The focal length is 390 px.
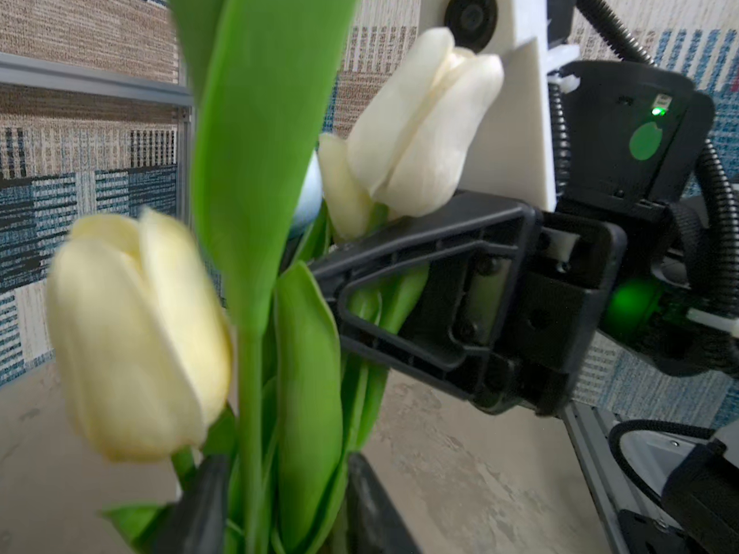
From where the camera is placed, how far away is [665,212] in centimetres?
22.2

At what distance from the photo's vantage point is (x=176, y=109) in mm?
674

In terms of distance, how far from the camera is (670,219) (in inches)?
8.73

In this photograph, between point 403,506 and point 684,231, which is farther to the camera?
point 403,506

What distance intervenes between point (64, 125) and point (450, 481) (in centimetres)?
67.2

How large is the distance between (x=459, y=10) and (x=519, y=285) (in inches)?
3.48

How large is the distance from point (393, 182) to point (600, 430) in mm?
675

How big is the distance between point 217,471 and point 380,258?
0.223 ft

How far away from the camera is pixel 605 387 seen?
2.316ft

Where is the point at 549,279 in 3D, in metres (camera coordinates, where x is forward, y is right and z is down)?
(0.144, 0.056, 0.000)

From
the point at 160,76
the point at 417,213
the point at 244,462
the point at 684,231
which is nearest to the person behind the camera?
the point at 244,462

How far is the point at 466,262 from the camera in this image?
0.449 ft

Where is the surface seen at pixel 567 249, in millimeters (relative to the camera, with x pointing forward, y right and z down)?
(147, 64, -9)

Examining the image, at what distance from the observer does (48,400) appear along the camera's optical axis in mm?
429

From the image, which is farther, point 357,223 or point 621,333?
point 621,333

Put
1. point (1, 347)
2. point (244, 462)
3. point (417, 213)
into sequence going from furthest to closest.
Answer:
1. point (1, 347)
2. point (417, 213)
3. point (244, 462)

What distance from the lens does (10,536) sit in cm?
29.2

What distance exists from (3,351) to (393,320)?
1.978 ft

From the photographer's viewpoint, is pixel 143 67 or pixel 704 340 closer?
pixel 704 340

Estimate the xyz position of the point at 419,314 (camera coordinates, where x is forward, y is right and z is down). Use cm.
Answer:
(14.8, 1.6, 1.2)

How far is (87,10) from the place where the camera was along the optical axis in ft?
1.490

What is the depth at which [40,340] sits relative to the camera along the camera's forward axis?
19.68 inches

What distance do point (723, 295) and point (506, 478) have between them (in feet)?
1.230
